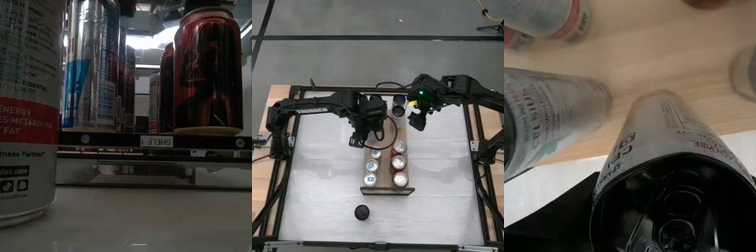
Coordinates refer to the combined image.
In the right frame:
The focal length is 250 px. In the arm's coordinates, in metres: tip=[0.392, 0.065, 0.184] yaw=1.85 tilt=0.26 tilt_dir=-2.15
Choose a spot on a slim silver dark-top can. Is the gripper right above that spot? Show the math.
Slim silver dark-top can: pixel (675, 189)
Where the gripper would land: (662, 182)
Offset right in the image ≈ 0.007 m
Offset up in the image ≈ 0.009 m (as if seen from straight overhead; perspective puts the point's pixel below the landing spot)
Image right, in the arm's axes = (cos(yaw), sin(yaw)) = (cos(1.85), sin(1.85)) = (-0.276, 0.961)
Image up, in the arm's axes = (-sin(yaw), cos(yaw)) = (-0.961, -0.276)
Move = offset right × image right + offset up × image up = 0.007 × (-0.276, 0.961) + 0.009 × (-0.961, -0.276) = (-0.011, 0.004) m
Target = tip + move = (0.392, 0.065) + (-0.011, 0.004) = (0.381, 0.069) m
Length of the move = √((-0.011)² + 0.004²) = 0.012 m
Lined up (within 0.02 m)? 0.012 < 0.02, so yes
